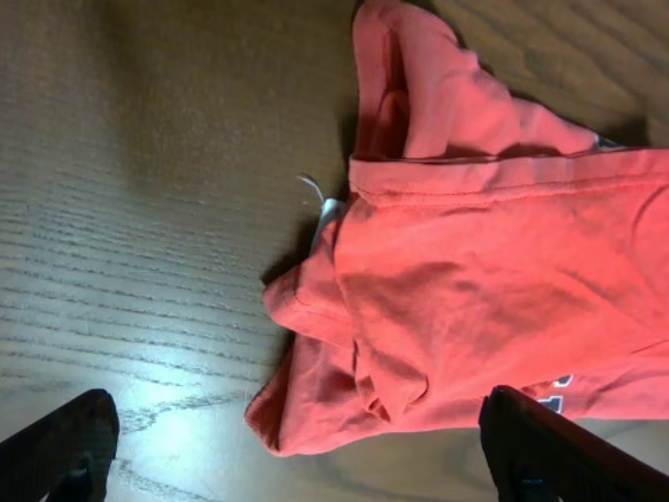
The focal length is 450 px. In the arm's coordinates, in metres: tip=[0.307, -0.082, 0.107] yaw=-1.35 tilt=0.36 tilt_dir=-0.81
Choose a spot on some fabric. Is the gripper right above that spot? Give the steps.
Fabric: pixel (521, 267)
Spot straight below the gripper: (218, 257)
Error right in the image ≈ 0.152 m
Error up in the image ≈ -0.012 m
Image right, in the arm's axes = (cos(yaw), sin(yaw)) = (cos(-1.35), sin(-1.35)) = (0.219, -0.976)
Image up, in the arm's axes = (-sin(yaw), cos(yaw)) = (0.976, 0.219)
Move = error right × image right + error up × image up = 0.152 × (0.219, -0.976) + (-0.012) × (0.976, 0.219) = (0.022, -0.151) m
New position = tip + move = (0.307, -0.082) + (0.022, -0.151) = (0.329, -0.233) m
Length of the move = √(0.022² + (-0.151)²) = 0.153 m
Lined up (within 0.02 m)? 0.153 ≥ 0.02, so no
